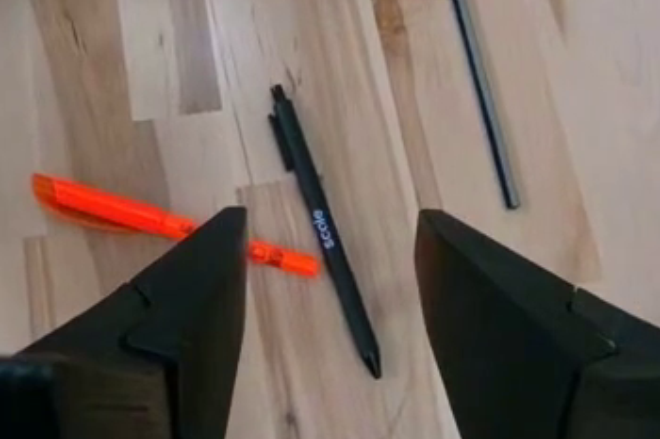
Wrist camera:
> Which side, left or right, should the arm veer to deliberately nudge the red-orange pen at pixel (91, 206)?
left
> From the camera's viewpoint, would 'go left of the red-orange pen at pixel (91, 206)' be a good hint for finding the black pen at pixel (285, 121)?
no
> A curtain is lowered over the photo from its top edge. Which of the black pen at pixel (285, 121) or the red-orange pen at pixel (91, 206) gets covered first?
the black pen
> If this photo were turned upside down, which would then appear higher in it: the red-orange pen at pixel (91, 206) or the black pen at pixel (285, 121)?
the red-orange pen
